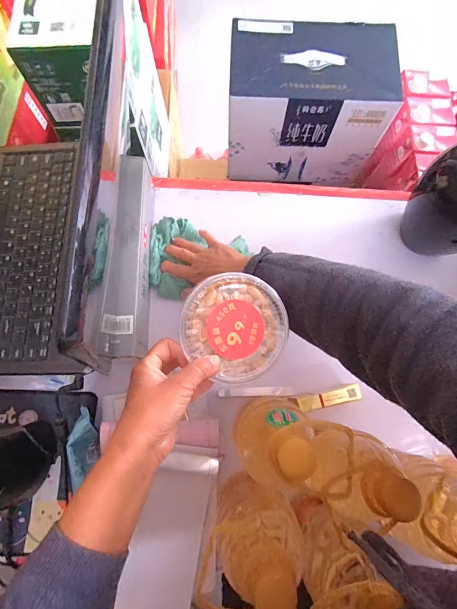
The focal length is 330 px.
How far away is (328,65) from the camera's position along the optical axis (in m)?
0.525

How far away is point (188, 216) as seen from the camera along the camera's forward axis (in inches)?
22.57

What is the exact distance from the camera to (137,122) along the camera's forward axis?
0.646 meters

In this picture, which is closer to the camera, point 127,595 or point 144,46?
point 127,595

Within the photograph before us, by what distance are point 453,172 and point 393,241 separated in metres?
0.146

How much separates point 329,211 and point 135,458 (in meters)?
0.508

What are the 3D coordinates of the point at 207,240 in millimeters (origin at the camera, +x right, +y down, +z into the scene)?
(-32, -101, 513)

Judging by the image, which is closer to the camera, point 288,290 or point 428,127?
point 288,290

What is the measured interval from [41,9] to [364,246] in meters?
0.656

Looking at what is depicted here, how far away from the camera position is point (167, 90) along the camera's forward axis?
981 millimetres

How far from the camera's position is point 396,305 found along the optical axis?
271 mm

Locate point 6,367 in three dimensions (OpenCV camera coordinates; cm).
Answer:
(-28.2, 8.0, 41.6)

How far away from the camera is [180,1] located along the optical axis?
6.831ft

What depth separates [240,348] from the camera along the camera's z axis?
1.083 feet

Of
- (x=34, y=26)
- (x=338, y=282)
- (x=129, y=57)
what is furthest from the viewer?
(x=129, y=57)

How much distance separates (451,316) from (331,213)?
1.272ft

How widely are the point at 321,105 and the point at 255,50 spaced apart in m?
0.142

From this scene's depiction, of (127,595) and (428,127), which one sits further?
(428,127)

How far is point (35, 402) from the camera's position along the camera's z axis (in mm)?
477

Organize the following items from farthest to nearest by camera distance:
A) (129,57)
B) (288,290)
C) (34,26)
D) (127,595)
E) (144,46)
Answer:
(144,46) > (129,57) > (34,26) > (127,595) > (288,290)

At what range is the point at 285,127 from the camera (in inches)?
22.30

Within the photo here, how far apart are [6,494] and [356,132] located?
73.4cm

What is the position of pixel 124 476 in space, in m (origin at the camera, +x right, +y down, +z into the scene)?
(-0.078, 0.129, 0.245)
